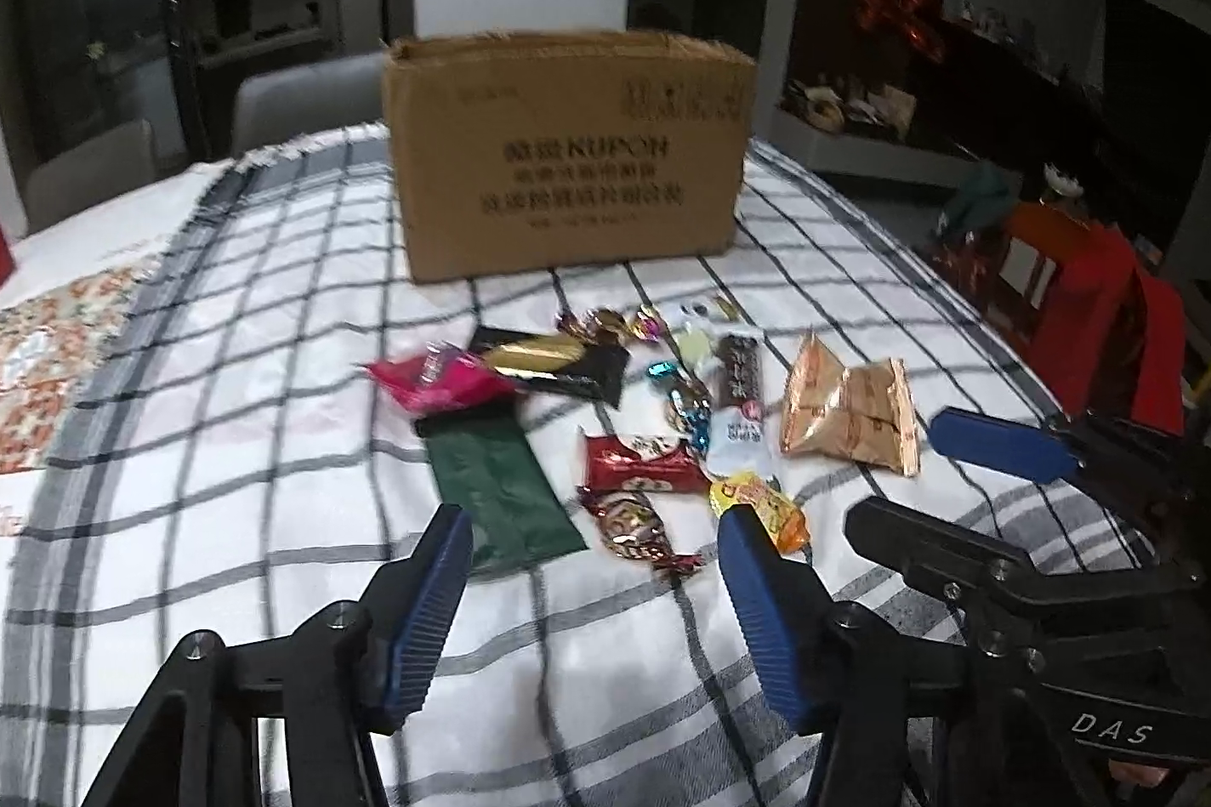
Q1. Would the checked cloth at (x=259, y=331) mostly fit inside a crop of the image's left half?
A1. Yes

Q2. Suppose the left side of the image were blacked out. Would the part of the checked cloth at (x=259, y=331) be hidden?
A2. Yes

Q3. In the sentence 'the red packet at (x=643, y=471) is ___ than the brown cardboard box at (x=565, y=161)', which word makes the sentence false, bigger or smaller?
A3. Bigger

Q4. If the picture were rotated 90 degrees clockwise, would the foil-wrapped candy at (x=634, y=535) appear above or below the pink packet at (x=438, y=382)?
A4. Below

